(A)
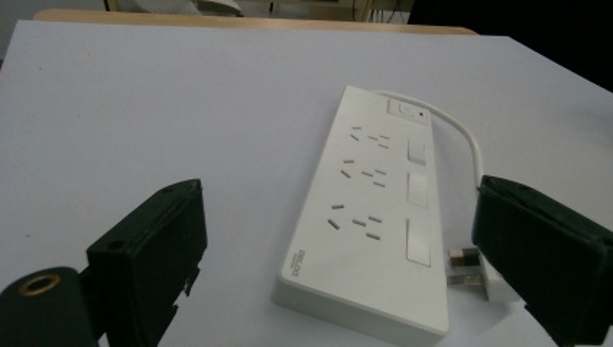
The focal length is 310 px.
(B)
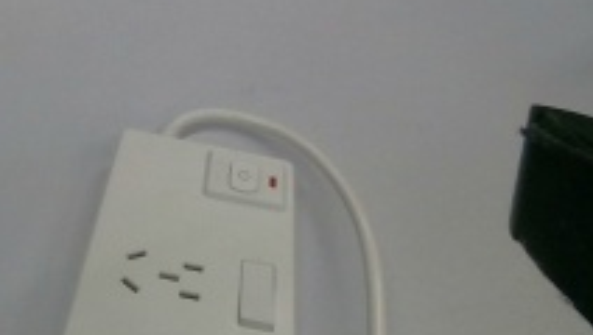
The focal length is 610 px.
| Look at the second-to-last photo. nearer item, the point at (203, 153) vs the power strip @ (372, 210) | The power strip @ (372, 210). |
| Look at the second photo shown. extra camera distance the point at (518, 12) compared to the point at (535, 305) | 20.4 centimetres. |
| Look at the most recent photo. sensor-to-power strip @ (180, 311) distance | 23.2 centimetres. |
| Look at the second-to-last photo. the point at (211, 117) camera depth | 26.7 centimetres. |
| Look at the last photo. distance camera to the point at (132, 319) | 22.4 centimetres. |
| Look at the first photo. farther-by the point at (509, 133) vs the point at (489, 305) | 16.0 centimetres. |
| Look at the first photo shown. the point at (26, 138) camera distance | 21.3 centimetres. |
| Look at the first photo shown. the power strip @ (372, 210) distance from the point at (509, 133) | 25.3 centimetres. |
